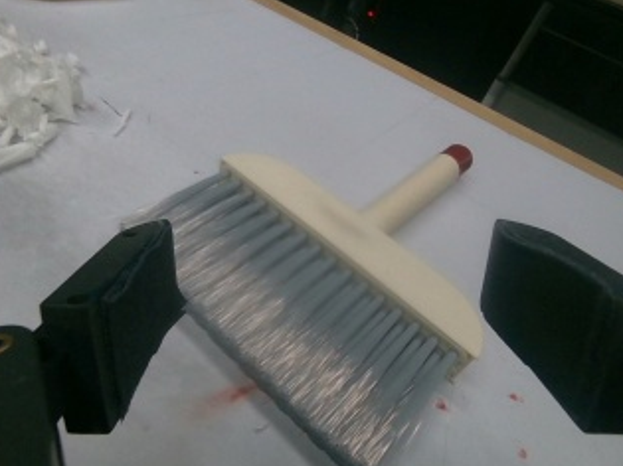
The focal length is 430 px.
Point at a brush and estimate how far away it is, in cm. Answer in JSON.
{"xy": [345, 326], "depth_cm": 18.6}
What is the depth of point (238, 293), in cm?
18.6
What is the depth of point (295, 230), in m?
0.22
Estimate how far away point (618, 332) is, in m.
0.07
